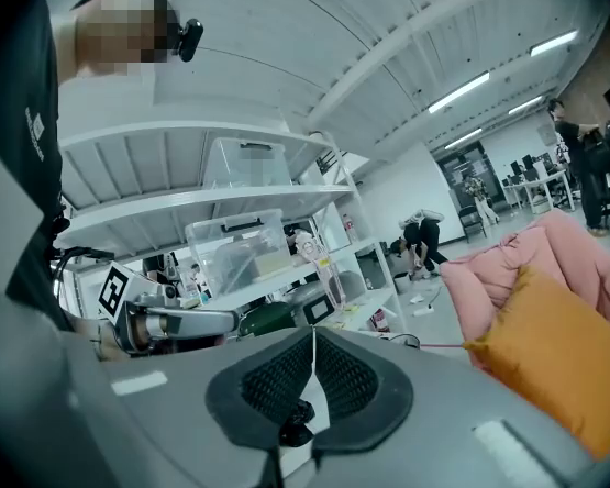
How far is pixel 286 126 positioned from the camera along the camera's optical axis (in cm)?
171.3

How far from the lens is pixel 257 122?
1.543 m

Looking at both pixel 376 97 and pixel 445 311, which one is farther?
pixel 376 97

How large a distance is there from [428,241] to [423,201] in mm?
2324

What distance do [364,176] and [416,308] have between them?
4.308 m

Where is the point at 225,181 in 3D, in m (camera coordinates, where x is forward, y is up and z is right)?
(0.754, 0.302, -0.389)

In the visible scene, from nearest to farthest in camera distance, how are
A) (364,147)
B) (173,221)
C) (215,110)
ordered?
(173,221) → (215,110) → (364,147)

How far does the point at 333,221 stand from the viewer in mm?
1595

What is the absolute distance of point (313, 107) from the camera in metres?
1.910

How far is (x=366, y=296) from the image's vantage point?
1180 mm

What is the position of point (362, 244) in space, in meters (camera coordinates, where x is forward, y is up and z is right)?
(1.090, -0.003, 0.387)

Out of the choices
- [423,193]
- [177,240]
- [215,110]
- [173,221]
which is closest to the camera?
[173,221]

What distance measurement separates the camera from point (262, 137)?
917mm

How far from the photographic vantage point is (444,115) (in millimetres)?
2447

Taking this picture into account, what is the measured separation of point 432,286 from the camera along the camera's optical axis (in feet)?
6.458

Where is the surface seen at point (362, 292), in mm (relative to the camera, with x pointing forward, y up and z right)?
(1279, -400, 463)

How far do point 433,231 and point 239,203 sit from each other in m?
2.658

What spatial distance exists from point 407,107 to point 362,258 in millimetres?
4167

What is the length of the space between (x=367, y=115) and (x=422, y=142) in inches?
99.35

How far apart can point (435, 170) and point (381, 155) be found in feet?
5.006

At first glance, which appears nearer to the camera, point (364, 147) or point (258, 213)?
point (258, 213)

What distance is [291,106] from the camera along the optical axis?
70.97 inches

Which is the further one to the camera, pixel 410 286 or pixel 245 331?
pixel 410 286
